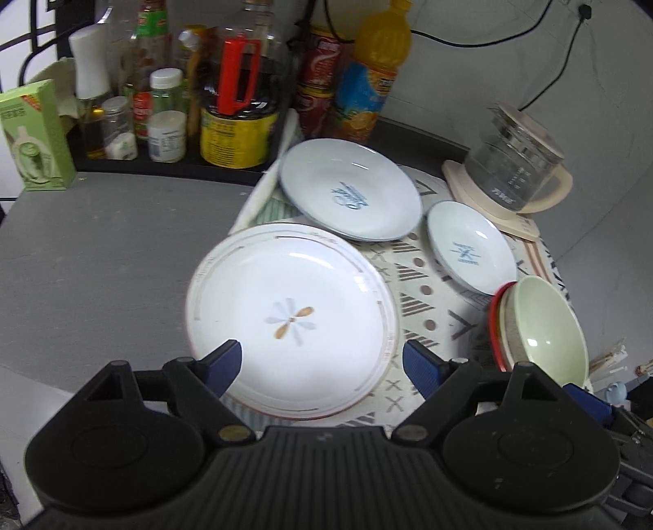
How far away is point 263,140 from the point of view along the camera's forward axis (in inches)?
13.53

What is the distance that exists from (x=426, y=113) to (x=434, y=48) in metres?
0.141

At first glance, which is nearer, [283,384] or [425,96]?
[283,384]

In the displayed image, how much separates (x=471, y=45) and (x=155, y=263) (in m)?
0.572

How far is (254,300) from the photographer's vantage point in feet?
0.950

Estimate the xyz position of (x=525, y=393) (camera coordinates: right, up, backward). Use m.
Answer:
(0.066, -0.040, -0.077)

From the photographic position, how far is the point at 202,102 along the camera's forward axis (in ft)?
1.013

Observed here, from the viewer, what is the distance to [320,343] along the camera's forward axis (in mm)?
285

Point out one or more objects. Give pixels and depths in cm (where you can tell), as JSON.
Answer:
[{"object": "green box", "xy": [33, 135]}, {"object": "large white flower plate", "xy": [292, 322], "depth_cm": 28.9}, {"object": "small plate", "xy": [469, 253], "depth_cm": 42.7}, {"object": "green bowl", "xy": [543, 326], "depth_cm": 30.6}, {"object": "medium blue-logo plate", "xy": [351, 196], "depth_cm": 41.8}]

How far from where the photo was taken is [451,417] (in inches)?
2.56

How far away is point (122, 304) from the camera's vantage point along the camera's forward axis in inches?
10.07

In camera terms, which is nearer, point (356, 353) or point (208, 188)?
point (356, 353)

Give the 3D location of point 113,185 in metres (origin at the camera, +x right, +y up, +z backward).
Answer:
(-0.285, 0.117, -0.327)

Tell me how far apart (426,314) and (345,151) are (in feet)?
0.878

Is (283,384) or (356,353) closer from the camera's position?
(283,384)

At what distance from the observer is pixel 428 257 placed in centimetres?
40.0

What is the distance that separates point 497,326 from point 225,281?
0.886 feet

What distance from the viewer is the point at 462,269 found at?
1.320 ft
